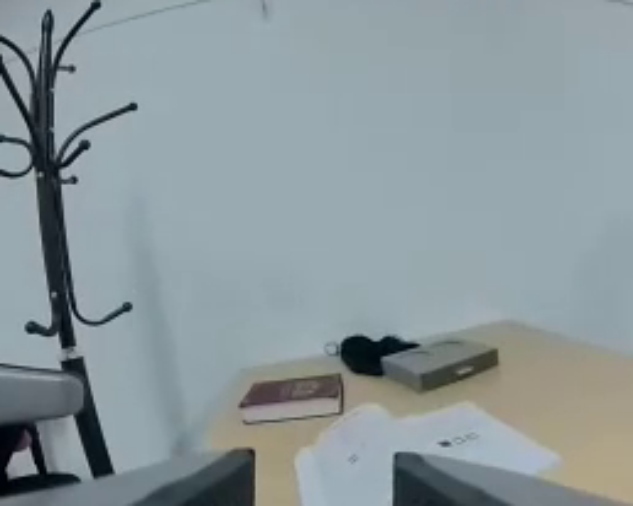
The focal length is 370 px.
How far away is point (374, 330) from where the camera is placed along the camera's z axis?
1.261m

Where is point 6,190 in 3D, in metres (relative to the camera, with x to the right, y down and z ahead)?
(-1.209, -0.259, 1.208)

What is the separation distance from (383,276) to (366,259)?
85mm

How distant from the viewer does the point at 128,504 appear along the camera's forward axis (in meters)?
0.068

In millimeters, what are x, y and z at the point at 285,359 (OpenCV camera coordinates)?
(-108, 369, 1247)

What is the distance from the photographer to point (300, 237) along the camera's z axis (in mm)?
1260

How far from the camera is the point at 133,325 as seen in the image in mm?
1230

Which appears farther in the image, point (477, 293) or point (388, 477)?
point (477, 293)

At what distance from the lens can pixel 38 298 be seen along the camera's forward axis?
1.203 meters

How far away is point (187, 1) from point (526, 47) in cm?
137.0

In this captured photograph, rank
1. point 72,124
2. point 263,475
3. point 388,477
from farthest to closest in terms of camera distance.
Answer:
point 72,124
point 263,475
point 388,477

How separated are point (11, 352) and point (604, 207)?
2.479 m

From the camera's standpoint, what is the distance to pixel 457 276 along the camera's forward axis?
1279mm

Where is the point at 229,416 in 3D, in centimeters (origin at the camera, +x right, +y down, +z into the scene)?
(-20.7, 38.2, 81.3)

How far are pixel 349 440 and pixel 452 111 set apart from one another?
1209mm

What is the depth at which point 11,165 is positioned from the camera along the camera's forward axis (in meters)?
1.225

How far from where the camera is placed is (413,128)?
1288mm

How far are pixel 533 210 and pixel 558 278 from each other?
0.291m

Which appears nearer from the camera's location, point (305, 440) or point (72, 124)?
point (305, 440)

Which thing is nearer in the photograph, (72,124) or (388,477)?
(388,477)

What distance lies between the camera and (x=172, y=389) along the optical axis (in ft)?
4.036

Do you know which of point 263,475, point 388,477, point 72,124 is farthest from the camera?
point 72,124

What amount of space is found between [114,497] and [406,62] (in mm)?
1495
